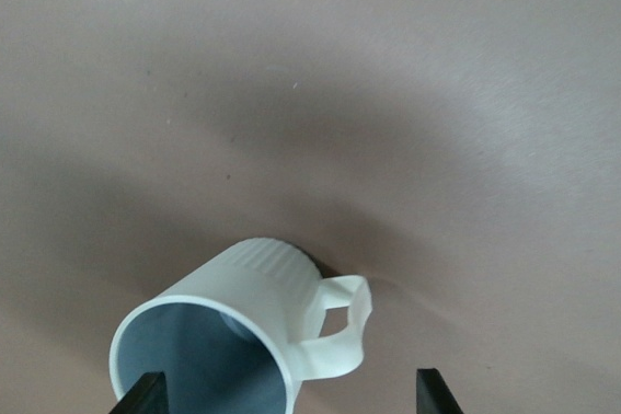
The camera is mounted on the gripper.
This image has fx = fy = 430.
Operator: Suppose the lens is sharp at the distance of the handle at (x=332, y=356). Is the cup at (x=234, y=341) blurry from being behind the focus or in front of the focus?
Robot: behind the focus
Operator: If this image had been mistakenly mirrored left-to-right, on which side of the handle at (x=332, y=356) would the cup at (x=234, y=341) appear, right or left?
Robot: right
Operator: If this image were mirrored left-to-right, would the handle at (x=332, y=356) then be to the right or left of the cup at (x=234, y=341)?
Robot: left
